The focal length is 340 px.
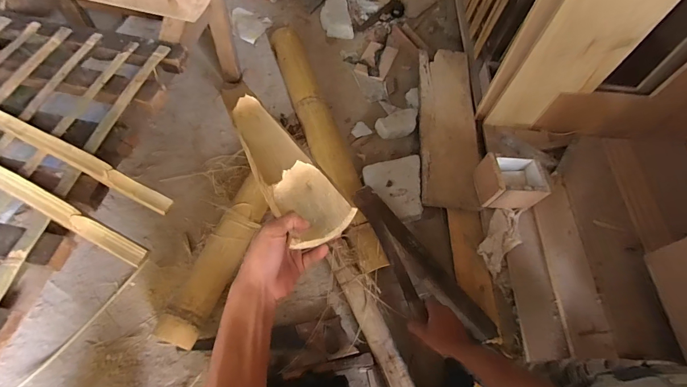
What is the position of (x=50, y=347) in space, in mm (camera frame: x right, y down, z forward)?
(-695, 365, 805)

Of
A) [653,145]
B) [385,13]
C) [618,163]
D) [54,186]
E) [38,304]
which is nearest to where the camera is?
[54,186]

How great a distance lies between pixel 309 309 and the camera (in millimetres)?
882

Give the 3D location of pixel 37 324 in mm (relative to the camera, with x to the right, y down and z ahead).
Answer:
(-749, 321, 831)

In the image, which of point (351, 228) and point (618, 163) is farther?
point (618, 163)

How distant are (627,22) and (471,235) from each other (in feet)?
2.10

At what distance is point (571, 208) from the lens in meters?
1.02

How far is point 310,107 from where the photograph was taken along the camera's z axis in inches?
45.39

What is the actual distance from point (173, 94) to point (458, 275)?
116.9cm

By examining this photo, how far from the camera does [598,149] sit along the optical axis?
44.78 inches

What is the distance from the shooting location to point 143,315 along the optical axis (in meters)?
0.87

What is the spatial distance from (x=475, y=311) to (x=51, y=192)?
0.97 meters

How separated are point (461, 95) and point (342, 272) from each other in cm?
75.0

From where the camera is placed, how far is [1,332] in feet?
1.79

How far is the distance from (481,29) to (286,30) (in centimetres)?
76.6

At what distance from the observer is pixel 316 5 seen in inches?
62.80

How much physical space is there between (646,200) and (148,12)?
60.42 inches

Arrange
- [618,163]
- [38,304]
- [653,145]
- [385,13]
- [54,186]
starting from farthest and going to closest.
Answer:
[385,13] > [653,145] > [618,163] > [38,304] > [54,186]

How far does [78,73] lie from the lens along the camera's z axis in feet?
2.72

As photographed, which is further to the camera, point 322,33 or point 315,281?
point 322,33

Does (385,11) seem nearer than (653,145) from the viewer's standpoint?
No

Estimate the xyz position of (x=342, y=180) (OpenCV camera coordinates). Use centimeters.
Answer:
(-0.4, -3.9, 104.1)

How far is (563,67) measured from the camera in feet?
3.17
